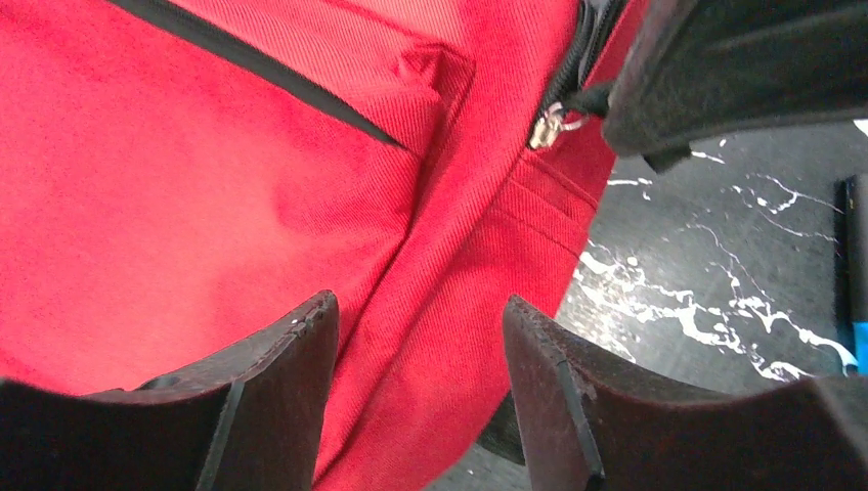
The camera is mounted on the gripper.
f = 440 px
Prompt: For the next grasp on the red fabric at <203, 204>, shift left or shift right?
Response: Left

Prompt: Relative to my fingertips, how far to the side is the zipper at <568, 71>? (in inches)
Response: Right 1.9 in

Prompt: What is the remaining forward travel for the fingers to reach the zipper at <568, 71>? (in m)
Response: 0.050 m

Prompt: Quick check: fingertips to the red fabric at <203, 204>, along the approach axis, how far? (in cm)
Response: 5.2 cm

